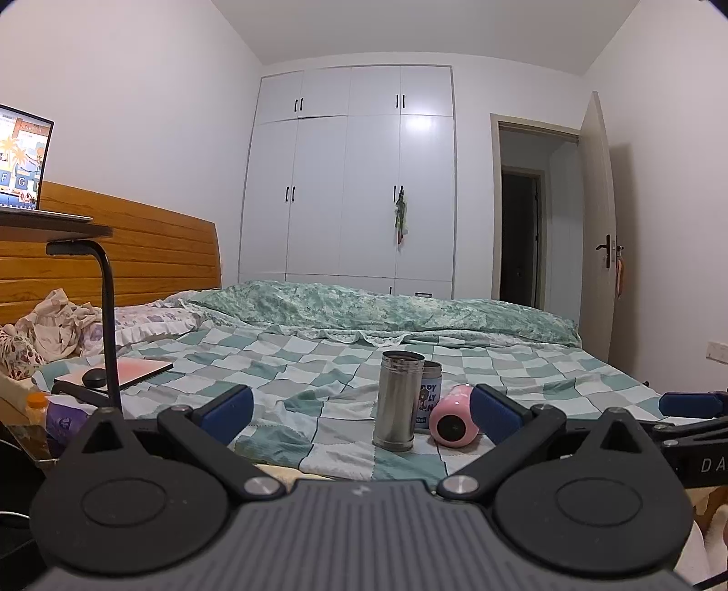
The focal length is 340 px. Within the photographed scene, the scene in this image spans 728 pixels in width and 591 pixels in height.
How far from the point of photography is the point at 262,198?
2.61 metres

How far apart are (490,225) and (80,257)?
251.2 centimetres

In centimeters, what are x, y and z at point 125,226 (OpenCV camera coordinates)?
(-116.0, -36.8, 132.3)

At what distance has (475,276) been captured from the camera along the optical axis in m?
2.40

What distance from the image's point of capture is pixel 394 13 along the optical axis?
1.90 meters

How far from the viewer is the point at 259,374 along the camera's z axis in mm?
800

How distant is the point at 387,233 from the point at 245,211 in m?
1.20

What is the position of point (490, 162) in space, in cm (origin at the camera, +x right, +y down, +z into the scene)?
(95.2, -107.0, 232.3)

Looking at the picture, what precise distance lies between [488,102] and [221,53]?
7.009ft

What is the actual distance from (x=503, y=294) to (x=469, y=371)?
3317 mm

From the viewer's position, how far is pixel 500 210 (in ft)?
7.67

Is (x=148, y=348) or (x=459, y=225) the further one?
(x=459, y=225)

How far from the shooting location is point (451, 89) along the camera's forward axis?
7.612 feet

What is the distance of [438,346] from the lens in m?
1.20

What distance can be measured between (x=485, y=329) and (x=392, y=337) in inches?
14.28

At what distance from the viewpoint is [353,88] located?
7.976ft

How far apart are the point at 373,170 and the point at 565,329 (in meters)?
1.81

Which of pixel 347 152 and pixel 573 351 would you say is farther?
pixel 347 152

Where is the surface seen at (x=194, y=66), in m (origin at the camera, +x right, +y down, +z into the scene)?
(-1.141, -1.573, 1.647)

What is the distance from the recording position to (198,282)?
196.5 centimetres

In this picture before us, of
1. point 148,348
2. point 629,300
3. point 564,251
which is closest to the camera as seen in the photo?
point 148,348

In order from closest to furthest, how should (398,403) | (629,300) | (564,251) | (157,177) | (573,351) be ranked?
(398,403) → (573,351) → (157,177) → (629,300) → (564,251)

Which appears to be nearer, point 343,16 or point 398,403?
point 398,403
